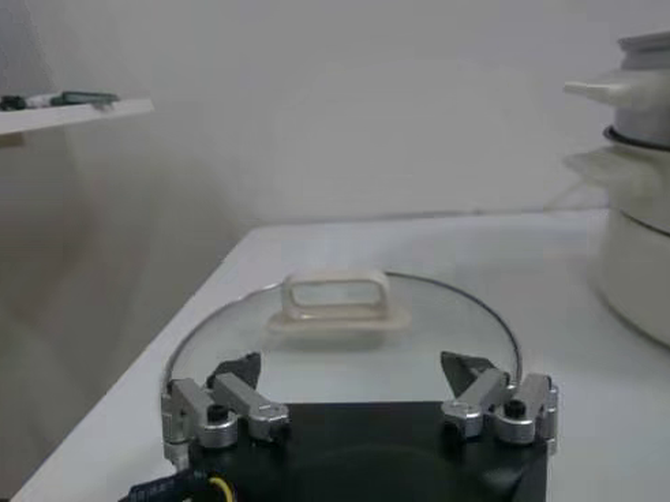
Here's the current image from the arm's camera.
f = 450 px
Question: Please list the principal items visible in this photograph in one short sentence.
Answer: A clear lid with a pale handle, stacked white cookware, a white table, a white ledge holding small items, and part of a robotic gripper are visible.

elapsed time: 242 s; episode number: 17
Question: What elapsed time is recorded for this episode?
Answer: 242 s

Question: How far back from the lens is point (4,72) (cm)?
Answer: approximately 67.7 cm

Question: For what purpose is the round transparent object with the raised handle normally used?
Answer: Covering a cooking vessel

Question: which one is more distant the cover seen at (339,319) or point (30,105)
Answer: point (30,105)

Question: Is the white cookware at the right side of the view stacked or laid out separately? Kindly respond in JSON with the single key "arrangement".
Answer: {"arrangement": "stacked"}

